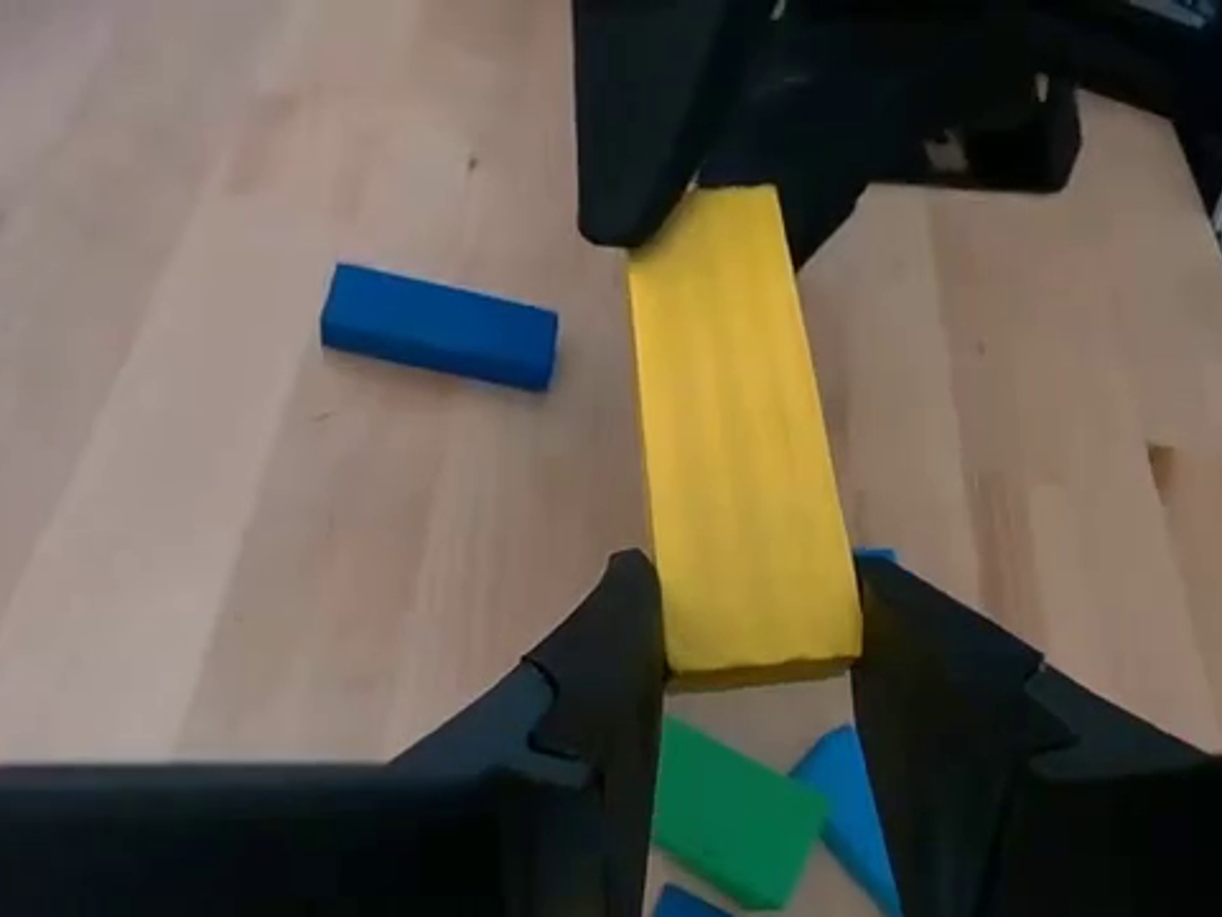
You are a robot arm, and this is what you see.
Does the blue block @ (416, 322) surpass 0.05 m in width?
(A) No (B) Yes
(A)
between the yellow bar and the blue block @ (416, 322) which is further from camera
(A) the yellow bar (B) the blue block
(B)
Check whether the width of the yellow bar is under 0.06 m.
(A) Yes (B) No
(A)
What is the true length of the blue block @ (416, 322), not its size in pixels?
(A) 0.070 m (B) 0.120 m
(A)
